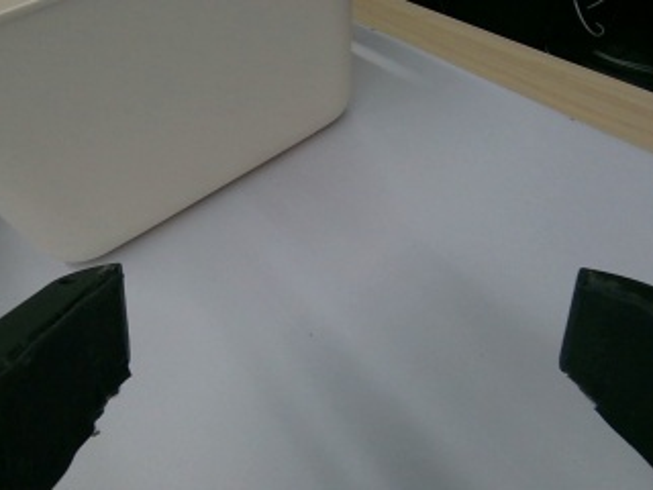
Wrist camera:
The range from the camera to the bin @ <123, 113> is 21.6 cm.
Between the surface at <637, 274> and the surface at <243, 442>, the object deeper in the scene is the surface at <637, 274>.
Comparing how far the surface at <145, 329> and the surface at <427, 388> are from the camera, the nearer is the surface at <427, 388>.
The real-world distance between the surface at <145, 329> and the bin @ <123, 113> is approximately 11.7 cm.
